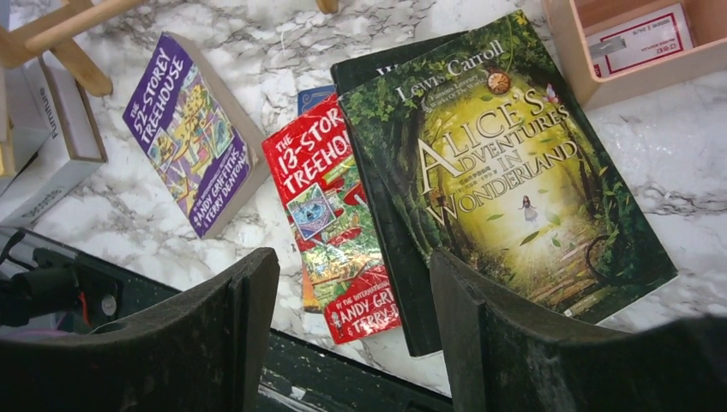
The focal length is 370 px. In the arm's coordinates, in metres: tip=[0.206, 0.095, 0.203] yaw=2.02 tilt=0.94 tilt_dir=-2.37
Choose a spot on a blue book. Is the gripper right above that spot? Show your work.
Blue book: pixel (311, 96)
Going straight down, the gripper lands at: (422, 235)
Offset right in the picture: about -0.118 m
Offset up in the picture: about 0.122 m
Picture right, in the arm's axes = (cos(yaw), sin(yaw)) = (cos(2.02), sin(2.02)) = (-0.434, 0.901)
Picture up, in the arm's axes = (-sin(yaw), cos(yaw)) = (-0.901, -0.434)
Move = offset right * picture right + offset up * picture up = -0.118 * (-0.434, 0.901) + 0.122 * (-0.901, -0.434) = (-0.059, -0.159) m
Goal = tip + move = (0.206, 0.095) + (-0.059, -0.159) = (0.147, -0.064) m
Distance to move = sqrt((-0.059)^2 + (-0.159)^2) = 0.170 m
Lined up (within 0.02 m)? 0.170 >= 0.02, so no
